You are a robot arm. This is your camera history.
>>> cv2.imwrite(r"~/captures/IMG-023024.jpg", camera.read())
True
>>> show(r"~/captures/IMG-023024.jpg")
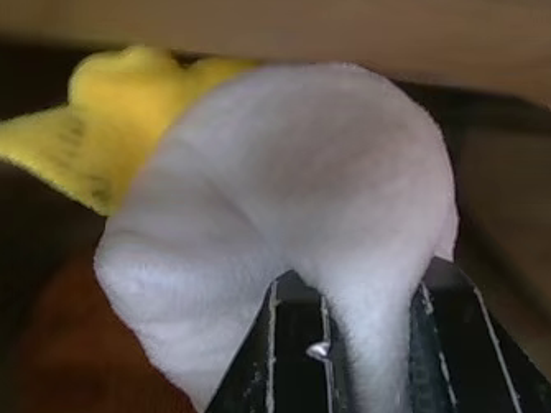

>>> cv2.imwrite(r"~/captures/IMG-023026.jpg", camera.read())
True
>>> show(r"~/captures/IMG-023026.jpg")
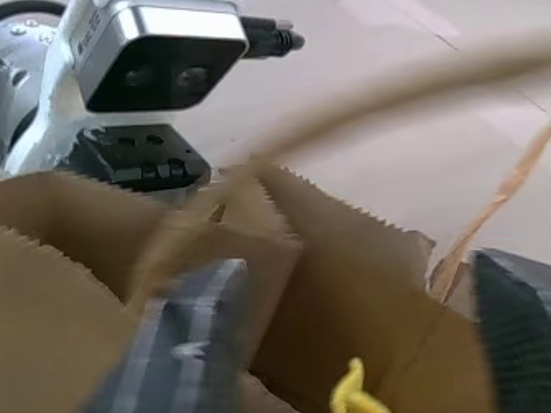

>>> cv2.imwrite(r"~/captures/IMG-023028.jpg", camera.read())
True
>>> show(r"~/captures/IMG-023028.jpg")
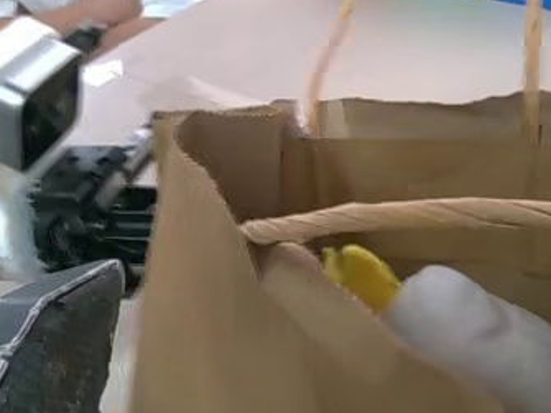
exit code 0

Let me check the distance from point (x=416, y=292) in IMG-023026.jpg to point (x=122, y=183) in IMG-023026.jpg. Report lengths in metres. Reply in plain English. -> Straight-line distance, point (x=416, y=292) in IMG-023026.jpg to point (x=122, y=183) in IMG-023026.jpg: 0.104 m.
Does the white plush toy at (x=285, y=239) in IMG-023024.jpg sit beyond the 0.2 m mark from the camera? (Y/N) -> N
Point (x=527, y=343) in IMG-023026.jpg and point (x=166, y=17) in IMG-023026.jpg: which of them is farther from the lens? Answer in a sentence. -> Ranking point (x=527, y=343) in IMG-023026.jpg and point (x=166, y=17) in IMG-023026.jpg by depth, the farther comes out as point (x=166, y=17) in IMG-023026.jpg.
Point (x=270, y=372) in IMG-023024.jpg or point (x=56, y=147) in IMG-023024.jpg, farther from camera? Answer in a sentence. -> As for point (x=270, y=372) in IMG-023024.jpg and point (x=56, y=147) in IMG-023024.jpg, the farther away is point (x=56, y=147) in IMG-023024.jpg.
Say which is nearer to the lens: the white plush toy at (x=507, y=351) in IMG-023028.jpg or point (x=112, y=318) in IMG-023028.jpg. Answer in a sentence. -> In the comparison between the white plush toy at (x=507, y=351) in IMG-023028.jpg and point (x=112, y=318) in IMG-023028.jpg, the closer to the camera is point (x=112, y=318) in IMG-023028.jpg.
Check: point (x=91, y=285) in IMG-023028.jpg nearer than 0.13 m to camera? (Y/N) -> Y
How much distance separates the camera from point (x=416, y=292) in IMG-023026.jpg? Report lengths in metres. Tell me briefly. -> The camera depth at point (x=416, y=292) in IMG-023026.jpg is 0.210 m.
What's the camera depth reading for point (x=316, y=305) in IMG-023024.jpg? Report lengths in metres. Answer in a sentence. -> The camera is separated from point (x=316, y=305) in IMG-023024.jpg by 0.076 m.
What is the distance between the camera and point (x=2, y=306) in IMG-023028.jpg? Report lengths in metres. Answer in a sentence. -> Relative to the camera, point (x=2, y=306) in IMG-023028.jpg sits at a depth of 0.077 m.
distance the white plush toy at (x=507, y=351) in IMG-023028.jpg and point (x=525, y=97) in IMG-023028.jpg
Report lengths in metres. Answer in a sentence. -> Measured in 3D, the distance from the white plush toy at (x=507, y=351) in IMG-023028.jpg to point (x=525, y=97) in IMG-023028.jpg is 0.093 m.
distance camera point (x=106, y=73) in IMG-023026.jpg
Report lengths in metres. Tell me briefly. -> Point (x=106, y=73) in IMG-023026.jpg is at a depth of 0.196 m.
